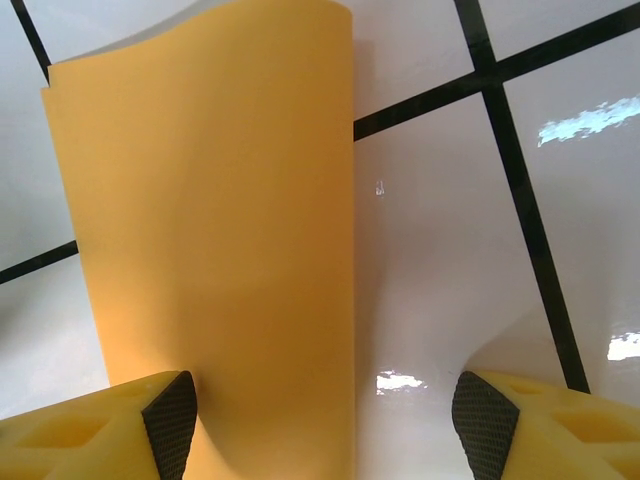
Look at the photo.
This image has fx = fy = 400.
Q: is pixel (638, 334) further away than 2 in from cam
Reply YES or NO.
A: YES
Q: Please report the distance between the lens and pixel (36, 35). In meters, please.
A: 0.105
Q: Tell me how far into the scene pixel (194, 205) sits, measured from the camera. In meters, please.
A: 0.096
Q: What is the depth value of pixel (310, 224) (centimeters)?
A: 8.6
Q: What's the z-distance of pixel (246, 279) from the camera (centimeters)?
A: 9.4
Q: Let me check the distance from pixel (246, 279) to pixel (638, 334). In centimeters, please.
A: 8.4
